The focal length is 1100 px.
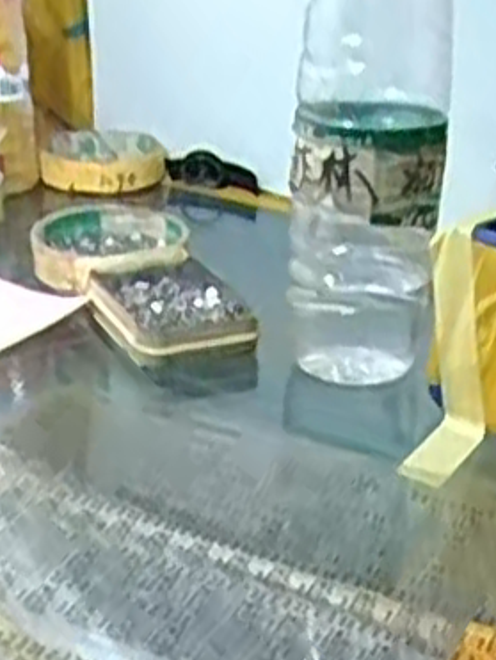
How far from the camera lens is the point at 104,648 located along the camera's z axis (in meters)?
0.316

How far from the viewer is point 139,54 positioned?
819 millimetres

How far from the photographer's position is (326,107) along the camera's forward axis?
46.5cm

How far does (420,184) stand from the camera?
0.470 meters

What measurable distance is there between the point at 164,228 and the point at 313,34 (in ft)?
0.694

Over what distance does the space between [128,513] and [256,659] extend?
9.2 cm

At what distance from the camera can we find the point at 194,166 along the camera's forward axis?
0.807 meters

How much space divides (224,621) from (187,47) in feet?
1.738

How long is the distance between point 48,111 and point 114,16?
9.2 cm

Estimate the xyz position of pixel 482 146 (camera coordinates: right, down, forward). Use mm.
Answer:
(139, -107, 663)

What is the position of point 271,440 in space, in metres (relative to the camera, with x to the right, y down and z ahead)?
(0.012, 0.055, 0.551)

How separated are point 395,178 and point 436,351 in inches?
2.92

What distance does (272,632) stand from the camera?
324 millimetres

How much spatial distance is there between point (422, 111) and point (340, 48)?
5.4 cm

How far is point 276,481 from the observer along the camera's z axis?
55.5 cm

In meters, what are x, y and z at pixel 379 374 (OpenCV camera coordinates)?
(0.061, 0.021, 0.513)

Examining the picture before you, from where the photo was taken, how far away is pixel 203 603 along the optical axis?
33.8 cm

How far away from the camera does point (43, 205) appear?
2.646ft
